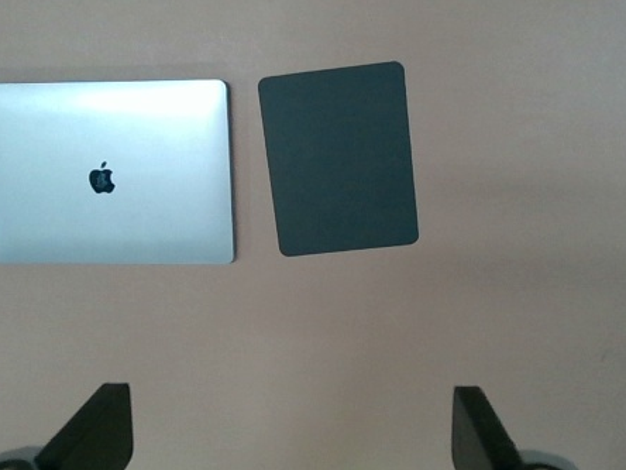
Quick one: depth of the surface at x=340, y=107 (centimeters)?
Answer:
60.7
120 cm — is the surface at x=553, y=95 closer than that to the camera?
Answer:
Yes.
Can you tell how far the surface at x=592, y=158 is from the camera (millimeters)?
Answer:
603
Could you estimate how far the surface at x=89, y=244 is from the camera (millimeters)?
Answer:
654
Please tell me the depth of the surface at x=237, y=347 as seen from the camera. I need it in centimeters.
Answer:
68.1
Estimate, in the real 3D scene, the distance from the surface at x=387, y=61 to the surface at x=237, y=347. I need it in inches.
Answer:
15.1
